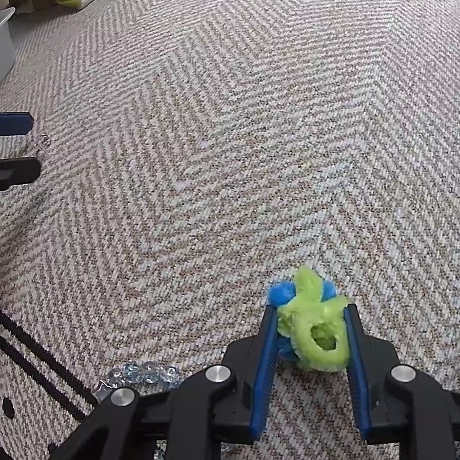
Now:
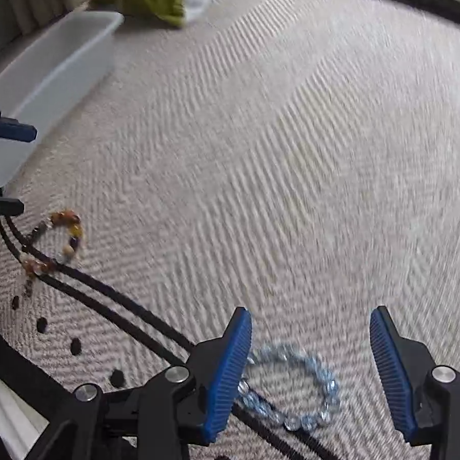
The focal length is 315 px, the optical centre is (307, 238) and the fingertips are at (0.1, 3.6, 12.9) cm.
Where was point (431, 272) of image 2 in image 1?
[356, 239]
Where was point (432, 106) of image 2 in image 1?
[353, 31]
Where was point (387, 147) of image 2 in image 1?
[289, 82]
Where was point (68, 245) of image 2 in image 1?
out of view
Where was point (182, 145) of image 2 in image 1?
[55, 128]
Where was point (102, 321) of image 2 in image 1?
out of view
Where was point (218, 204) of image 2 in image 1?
[80, 187]
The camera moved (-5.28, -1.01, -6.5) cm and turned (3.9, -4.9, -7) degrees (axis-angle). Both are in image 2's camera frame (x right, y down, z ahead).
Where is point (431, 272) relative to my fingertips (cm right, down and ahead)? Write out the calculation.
In image 1: (356, 239)
Lens distortion: too large to triangulate
Depth by eye ≈ 21.2 cm
Right of the camera ≈ 8.8 cm
Down from the camera ≈ 2.4 cm
Offset = (right, down, depth) − fingertips = (8.8, 2.4, 21.2) − (0.1, 3.6, 12.9) = (8.7, -1.2, 8.3) cm
Between the fingers? no
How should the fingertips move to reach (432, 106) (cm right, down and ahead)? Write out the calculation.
In image 1: (353, 31)
Lens distortion: too large to triangulate
Depth by eye ≈ 28.0 cm
Right of the camera ≈ 12.6 cm
Down from the camera ≈ -13.2 cm
Offset = (right, down, depth) − fingertips = (12.6, -13.2, 28.0) − (0.1, 3.6, 12.9) = (12.5, -16.8, 15.1) cm
Between the fingers? no
